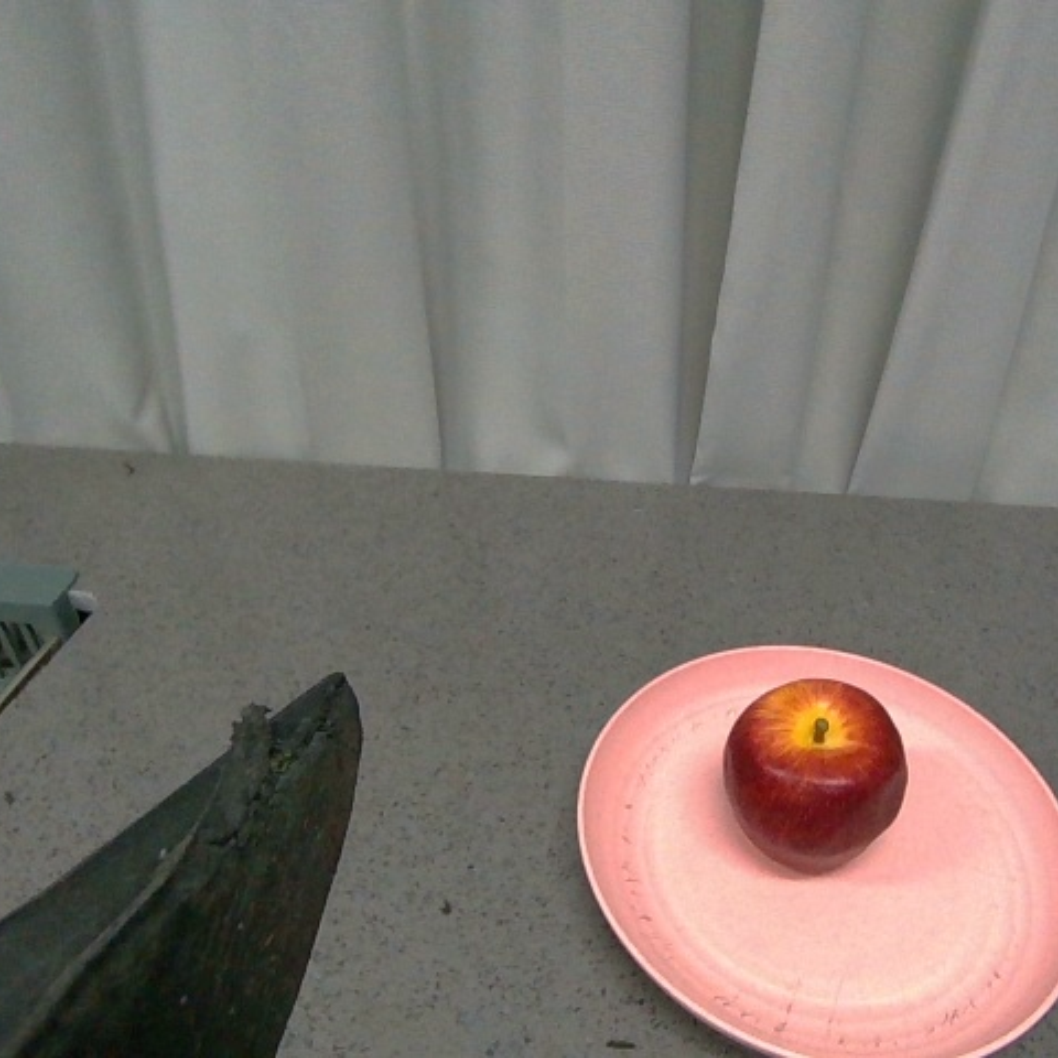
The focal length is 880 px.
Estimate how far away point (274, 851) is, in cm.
7.8
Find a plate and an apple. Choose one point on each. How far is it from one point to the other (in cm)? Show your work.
Plate: at (937, 946), depth ≈ 37.1 cm
Apple: at (816, 754), depth ≈ 37.1 cm
Gap in the image plane ≈ 9.7 cm
Depth gap = 37.1 − 37.1 = 0.0 cm
Distance = √(gap in the image plane² + depth gap²) = √(9.7² + 0.0²) = 9.7 cm
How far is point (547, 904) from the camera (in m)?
0.388
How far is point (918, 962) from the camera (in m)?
0.365
